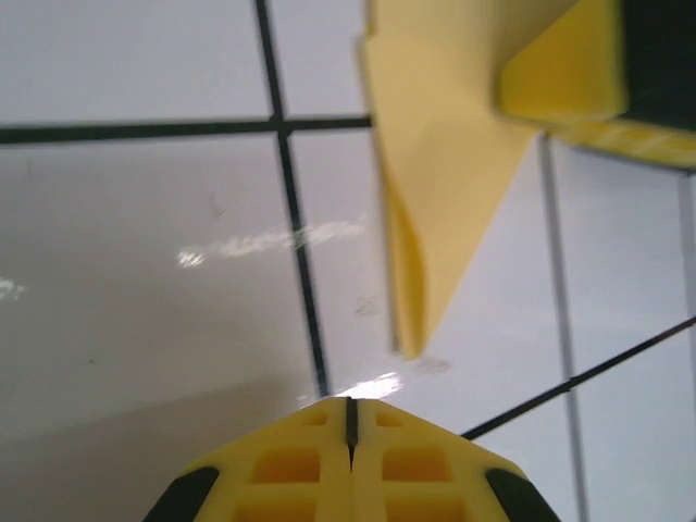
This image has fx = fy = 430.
the folded paper at pixel (435,196) further than 8.5 inches from cam
Write 1 for yes and 0 for no. 0
From this vantage point, how far off is the point at (151,360)? 4 inches.
camera to the point at (411,135) distance pls 5 inches.
Farther one, the point at (252,365) or the point at (504,402)? The point at (504,402).
